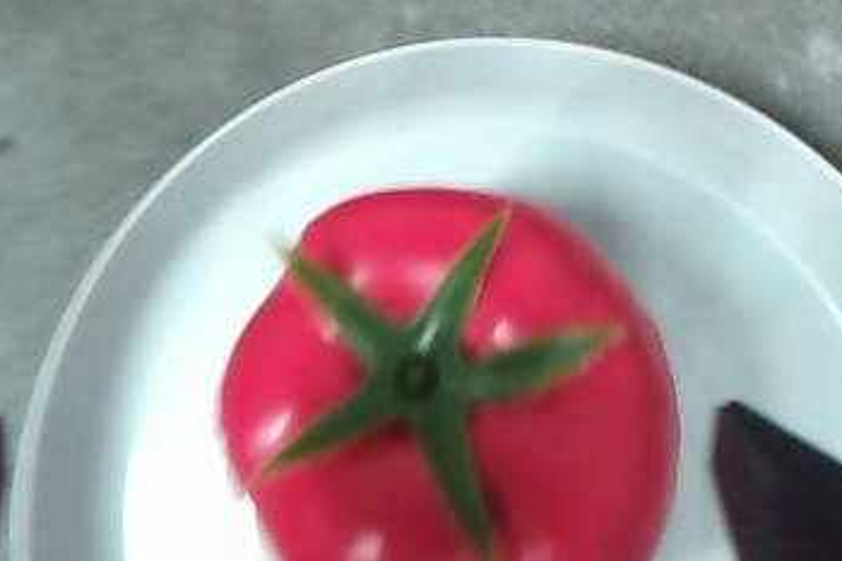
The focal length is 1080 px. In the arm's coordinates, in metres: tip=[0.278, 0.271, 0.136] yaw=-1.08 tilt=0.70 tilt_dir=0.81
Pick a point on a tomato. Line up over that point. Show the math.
Tomato: at (448, 422)
Spot straight below the gripper: (427, 454)
Error right in the picture ≈ 0.003 m
Error up in the picture ≈ 0.004 m
Picture right, in the arm's axes = (cos(yaw), sin(yaw)) = (cos(-1.08), sin(-1.08)) = (0.471, -0.882)
Picture up, in the arm's axes = (-sin(yaw), cos(yaw)) = (0.882, 0.471)
Move = error right × picture right + error up × picture up = 0.003 × (0.471, -0.882) + 0.004 × (0.882, 0.471) = (0.005, -0.001) m
New position = tip + move = (0.278, 0.271) + (0.005, -0.001) = (0.283, 0.270) m
Length of the move = √(0.005² + (-0.001)²) = 0.005 m
Lined up already (within 0.02 m)? 0.005 < 0.02, so yes
